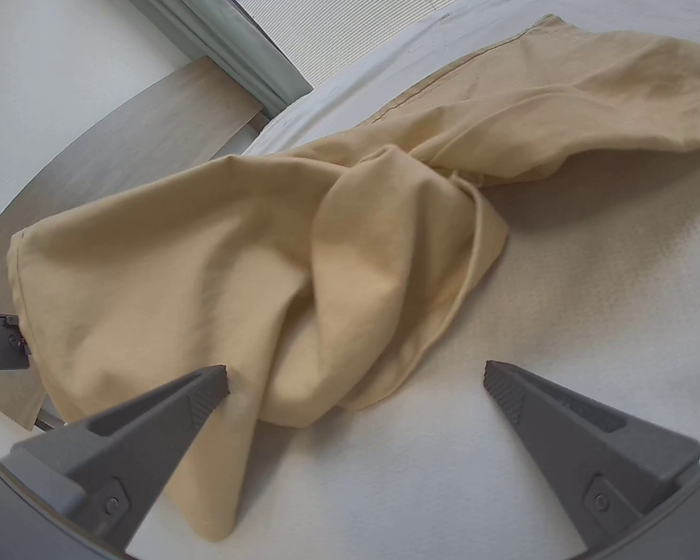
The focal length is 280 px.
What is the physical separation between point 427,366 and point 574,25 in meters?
0.30

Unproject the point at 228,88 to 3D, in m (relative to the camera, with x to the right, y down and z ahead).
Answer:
(-0.573, -0.857, 1.012)

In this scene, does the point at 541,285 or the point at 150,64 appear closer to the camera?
the point at 541,285

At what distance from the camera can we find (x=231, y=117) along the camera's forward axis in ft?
3.36

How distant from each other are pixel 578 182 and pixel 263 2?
1454 millimetres

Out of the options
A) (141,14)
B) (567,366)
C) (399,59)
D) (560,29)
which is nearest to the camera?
(567,366)

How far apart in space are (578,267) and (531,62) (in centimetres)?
17.3

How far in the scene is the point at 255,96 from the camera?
1092mm

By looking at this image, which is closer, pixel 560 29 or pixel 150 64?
pixel 560 29

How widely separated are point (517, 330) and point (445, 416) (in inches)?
1.52

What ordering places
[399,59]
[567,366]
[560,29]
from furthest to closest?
[399,59] > [560,29] > [567,366]

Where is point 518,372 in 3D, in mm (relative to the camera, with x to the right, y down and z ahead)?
(48, 28, 72)

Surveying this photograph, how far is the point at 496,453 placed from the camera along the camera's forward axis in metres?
0.07

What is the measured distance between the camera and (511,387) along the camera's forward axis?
0.232 feet

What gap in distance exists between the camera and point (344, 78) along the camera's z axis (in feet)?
2.23

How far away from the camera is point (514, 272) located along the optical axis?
0.10 meters

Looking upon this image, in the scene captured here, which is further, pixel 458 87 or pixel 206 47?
pixel 206 47

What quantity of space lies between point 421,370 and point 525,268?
0.06m

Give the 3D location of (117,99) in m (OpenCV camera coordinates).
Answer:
(-0.896, -0.638, 0.706)

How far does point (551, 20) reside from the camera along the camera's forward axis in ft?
0.49

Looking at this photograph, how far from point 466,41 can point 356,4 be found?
0.90m

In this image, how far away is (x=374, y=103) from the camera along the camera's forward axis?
31.9cm

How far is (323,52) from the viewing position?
925mm
